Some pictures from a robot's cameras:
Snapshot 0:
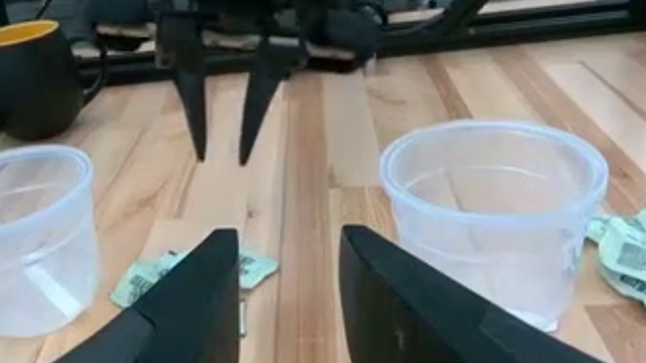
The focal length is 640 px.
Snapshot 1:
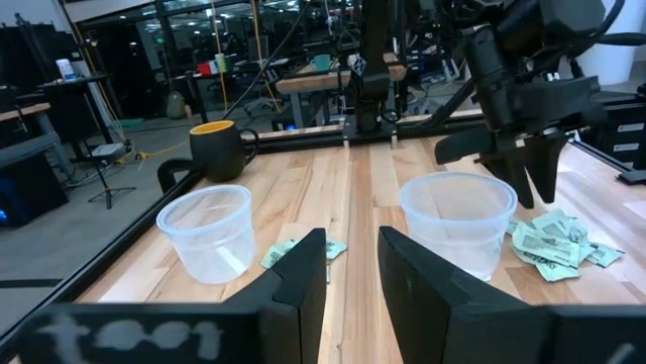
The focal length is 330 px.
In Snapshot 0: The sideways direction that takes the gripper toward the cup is right.
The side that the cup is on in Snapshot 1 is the right.
